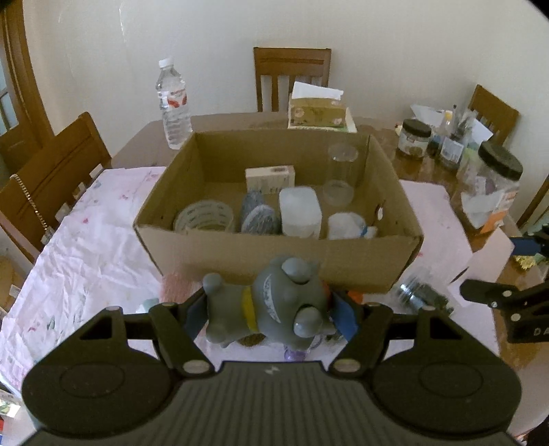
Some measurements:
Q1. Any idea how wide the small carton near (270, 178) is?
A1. 4.6 cm

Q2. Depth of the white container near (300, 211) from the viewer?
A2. 27.8 cm

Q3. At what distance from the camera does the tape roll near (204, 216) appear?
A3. 36.4 cm

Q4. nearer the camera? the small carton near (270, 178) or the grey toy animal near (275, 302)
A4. the grey toy animal

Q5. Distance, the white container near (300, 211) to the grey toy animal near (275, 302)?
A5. 16.8 cm

